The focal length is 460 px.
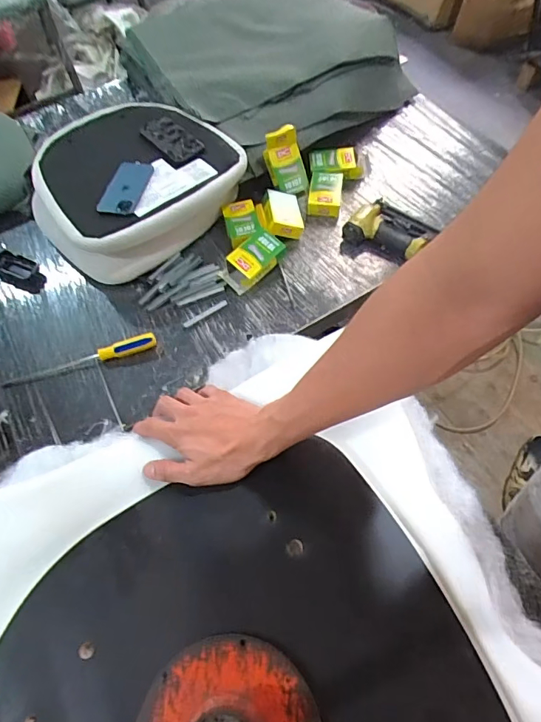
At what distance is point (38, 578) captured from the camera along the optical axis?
431 millimetres

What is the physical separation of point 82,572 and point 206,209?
84.2cm

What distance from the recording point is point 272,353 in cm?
52.2

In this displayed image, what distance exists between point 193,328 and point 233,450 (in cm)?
56.0

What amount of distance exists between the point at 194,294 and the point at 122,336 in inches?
6.91

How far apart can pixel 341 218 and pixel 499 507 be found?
88.5 cm

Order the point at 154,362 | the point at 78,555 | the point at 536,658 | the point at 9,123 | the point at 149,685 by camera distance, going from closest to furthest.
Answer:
1. the point at 536,658
2. the point at 149,685
3. the point at 78,555
4. the point at 154,362
5. the point at 9,123

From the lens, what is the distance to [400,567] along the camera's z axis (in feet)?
1.357

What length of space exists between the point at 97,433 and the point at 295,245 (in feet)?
1.933

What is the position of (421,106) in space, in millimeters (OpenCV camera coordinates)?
(428, -718, 1329)

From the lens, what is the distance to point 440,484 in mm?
447

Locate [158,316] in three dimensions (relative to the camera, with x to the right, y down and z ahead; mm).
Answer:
(-239, -95, 998)

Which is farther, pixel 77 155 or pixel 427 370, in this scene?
pixel 77 155

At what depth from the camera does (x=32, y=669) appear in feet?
1.299

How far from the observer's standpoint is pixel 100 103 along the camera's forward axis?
1.472m

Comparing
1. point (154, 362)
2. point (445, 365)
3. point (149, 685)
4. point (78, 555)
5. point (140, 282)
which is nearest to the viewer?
point (445, 365)

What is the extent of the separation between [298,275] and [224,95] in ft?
1.835

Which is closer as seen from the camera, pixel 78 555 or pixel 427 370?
pixel 427 370

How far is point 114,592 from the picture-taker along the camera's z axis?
425mm

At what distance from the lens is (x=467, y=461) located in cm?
133.5

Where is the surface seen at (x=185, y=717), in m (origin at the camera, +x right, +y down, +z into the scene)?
(-0.066, 0.277, 0.356)

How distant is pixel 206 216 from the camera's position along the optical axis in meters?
1.080

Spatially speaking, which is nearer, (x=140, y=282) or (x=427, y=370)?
(x=427, y=370)
